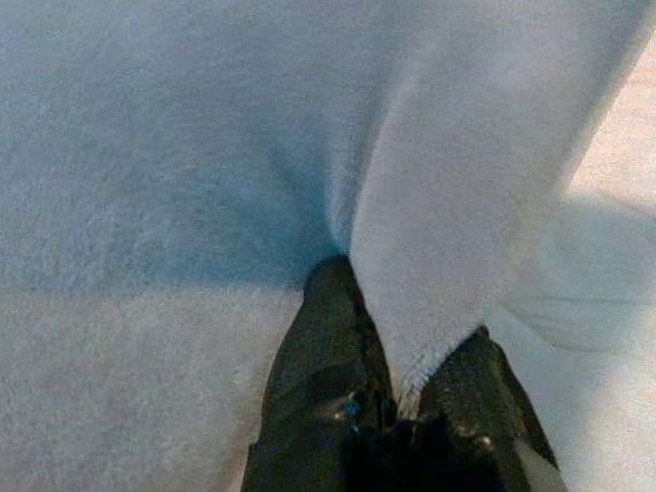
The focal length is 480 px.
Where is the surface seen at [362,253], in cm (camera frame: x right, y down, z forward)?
(0.6, 0.1, 7.7)

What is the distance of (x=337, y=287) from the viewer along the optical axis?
7.3 centimetres

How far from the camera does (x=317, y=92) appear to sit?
0.308 feet

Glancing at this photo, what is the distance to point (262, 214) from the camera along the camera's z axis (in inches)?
3.66

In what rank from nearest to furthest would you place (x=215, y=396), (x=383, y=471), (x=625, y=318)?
(x=383, y=471) → (x=215, y=396) → (x=625, y=318)

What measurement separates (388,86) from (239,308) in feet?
0.166

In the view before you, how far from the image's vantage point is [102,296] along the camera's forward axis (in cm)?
8.6

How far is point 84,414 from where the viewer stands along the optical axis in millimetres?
78

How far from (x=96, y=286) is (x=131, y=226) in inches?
0.49

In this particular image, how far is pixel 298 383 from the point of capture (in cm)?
6.5

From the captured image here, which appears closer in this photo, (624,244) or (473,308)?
(473,308)

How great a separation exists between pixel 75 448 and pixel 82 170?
49mm

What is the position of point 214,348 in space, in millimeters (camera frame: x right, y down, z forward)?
(-20, 18, 85)

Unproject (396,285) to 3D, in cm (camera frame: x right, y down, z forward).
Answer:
(1.0, 0.6, 7.2)

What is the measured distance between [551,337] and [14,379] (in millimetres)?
132

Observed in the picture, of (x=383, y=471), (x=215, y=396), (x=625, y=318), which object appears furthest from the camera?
(x=625, y=318)

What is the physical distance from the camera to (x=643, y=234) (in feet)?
0.491

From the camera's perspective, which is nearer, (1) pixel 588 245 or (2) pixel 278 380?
(2) pixel 278 380

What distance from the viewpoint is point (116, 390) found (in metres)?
0.080

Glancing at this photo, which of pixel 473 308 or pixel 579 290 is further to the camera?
pixel 579 290

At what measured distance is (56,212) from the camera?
0.290ft

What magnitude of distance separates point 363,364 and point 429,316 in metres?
0.013
